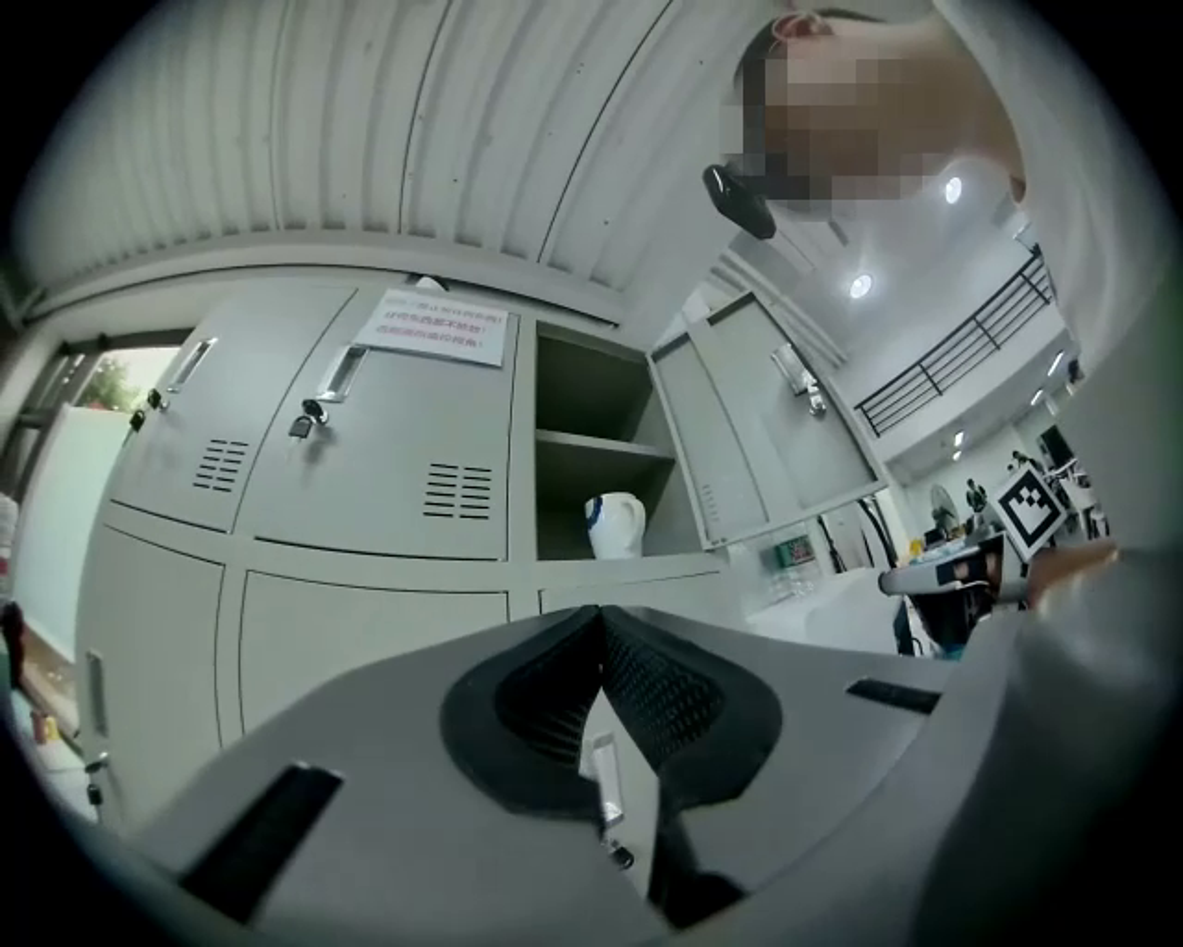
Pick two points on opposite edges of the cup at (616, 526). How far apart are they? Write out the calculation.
True size: about 7.9 cm
Edges: (586, 526), (644, 526)
Size in the image = 644 - 586 = 58 px
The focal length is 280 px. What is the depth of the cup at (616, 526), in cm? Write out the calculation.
Depth = focal length * true size / size in the image = 280 * 7.9 / 58 = 38.1 cm
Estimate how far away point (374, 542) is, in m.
0.216
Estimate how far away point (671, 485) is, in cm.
53.4
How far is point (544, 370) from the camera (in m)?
0.559
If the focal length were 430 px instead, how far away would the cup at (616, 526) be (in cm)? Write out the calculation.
Depth = focal length * true size / size in the image = 430 * 7.9 / 58 = 58.6 cm
